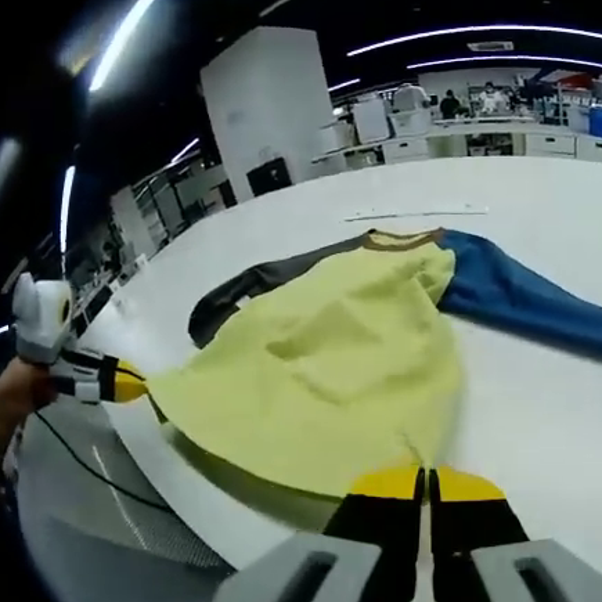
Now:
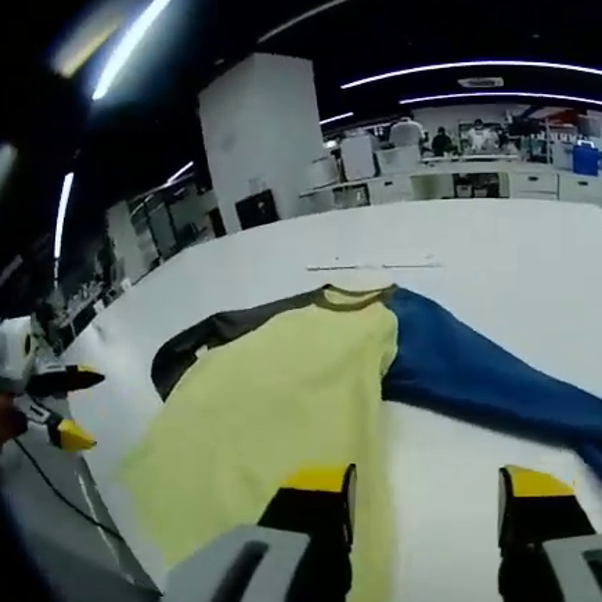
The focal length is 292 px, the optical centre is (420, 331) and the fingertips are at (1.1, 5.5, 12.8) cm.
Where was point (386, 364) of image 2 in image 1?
[442, 294]
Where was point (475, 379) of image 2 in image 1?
[531, 304]
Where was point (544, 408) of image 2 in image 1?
[593, 330]
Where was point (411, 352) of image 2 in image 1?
[470, 282]
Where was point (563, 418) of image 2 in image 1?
out of view
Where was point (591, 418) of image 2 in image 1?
out of view
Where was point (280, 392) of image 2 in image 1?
[341, 325]
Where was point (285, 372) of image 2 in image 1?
[344, 308]
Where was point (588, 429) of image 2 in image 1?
out of view
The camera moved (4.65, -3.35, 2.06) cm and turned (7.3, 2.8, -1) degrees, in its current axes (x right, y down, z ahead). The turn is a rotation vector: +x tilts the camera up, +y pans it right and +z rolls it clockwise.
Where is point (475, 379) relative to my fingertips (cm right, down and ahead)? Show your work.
In image 1: (531, 304)
Lens distortion: too large to triangulate
Estimated depth ≈ 26.4 cm
Right of the camera = (x - centre x) × depth / focal length = (475 - 420) × 26.4 / 292 = 5.0 cm
Down from the camera = (y - centre y) × depth / focal length = (379 - 331) × 26.4 / 292 = 4.3 cm
Offset = (right, down, depth) - fingertips = (5.0, 4.3, 26.4) - (1.1, 5.5, 12.8) = (3.9, -1.2, 13.6) cm
Between the fingers? no
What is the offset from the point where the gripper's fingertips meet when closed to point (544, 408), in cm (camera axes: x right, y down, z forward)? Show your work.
In image 1: (593, 330)
Lens distortion: too large to triangulate
Estimated depth ≈ 21.8 cm
Right of the camera ≈ 10.1 cm
Down from the camera ≈ 6.3 cm
Offset = (right, down, depth) - fingertips = (10.1, 6.3, 21.8) - (1.1, 5.5, 12.8) = (9.0, 0.8, 9.0) cm
Between the fingers? no
